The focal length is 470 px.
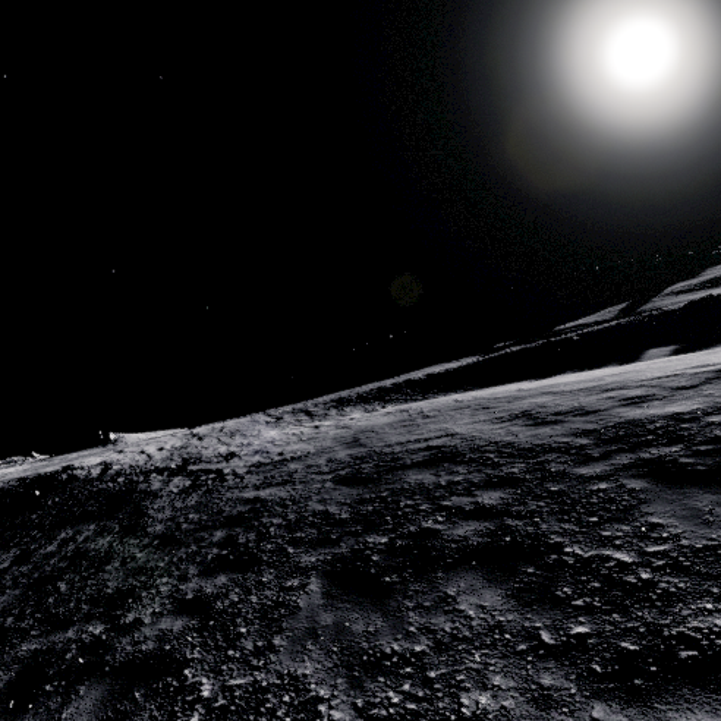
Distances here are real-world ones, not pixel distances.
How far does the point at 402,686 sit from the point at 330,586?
2018 millimetres

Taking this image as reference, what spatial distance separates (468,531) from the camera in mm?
5970

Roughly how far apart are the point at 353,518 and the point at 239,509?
11.9 ft

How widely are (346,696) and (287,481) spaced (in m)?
7.77

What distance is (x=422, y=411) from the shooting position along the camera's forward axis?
57.0ft

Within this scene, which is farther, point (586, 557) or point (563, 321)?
point (563, 321)

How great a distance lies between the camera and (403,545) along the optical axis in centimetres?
611

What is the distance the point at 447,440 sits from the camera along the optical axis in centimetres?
1081

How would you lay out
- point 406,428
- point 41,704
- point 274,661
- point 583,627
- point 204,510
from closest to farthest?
point 583,627, point 274,661, point 41,704, point 204,510, point 406,428

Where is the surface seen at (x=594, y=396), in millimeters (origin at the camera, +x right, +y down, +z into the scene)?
(5446, 888, 11240)

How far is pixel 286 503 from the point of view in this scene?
9.50m

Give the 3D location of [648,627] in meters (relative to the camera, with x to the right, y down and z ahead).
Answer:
(2.13, 2.00, 3.60)

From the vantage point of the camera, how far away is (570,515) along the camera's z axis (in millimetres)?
5621

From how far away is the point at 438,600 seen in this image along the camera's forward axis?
4734mm

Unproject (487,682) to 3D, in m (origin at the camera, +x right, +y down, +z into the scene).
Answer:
(0.93, 2.40, 3.54)

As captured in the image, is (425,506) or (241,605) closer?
(241,605)

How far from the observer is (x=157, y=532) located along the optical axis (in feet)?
33.6

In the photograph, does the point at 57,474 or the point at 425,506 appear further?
the point at 57,474

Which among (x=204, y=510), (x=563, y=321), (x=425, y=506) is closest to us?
(x=425, y=506)

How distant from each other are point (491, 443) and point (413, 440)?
2867 millimetres

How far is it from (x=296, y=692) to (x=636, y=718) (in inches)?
101

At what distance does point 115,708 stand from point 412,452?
7.18m

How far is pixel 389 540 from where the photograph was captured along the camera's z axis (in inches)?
252
